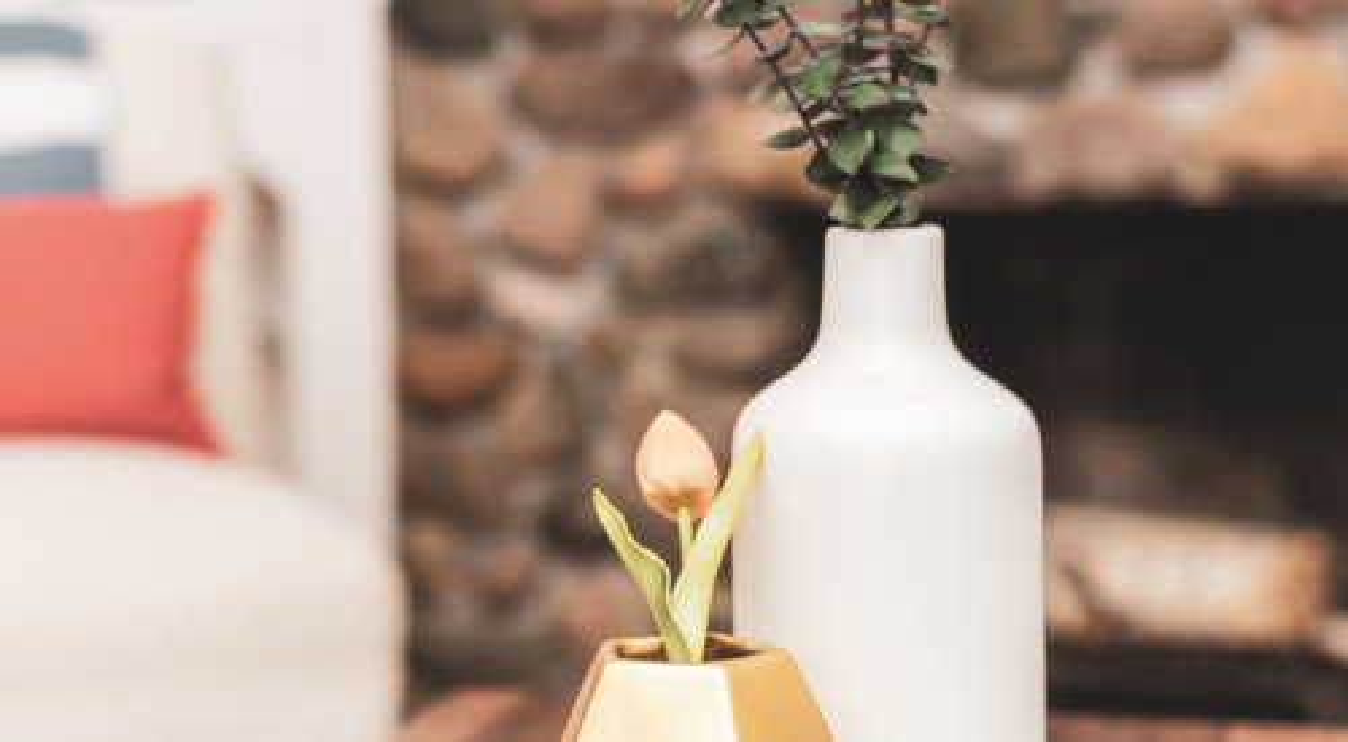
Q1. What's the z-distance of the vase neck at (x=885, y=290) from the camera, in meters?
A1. Approx. 0.921 m

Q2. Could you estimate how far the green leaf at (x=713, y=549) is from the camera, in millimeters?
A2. Approx. 863 mm

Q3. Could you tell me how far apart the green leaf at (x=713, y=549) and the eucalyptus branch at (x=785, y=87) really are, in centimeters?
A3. Approx. 18.8 cm

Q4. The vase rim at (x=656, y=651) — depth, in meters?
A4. Approx. 0.884 m

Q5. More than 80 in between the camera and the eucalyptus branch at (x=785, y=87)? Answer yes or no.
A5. No

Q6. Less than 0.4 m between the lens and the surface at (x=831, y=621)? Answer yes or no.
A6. No

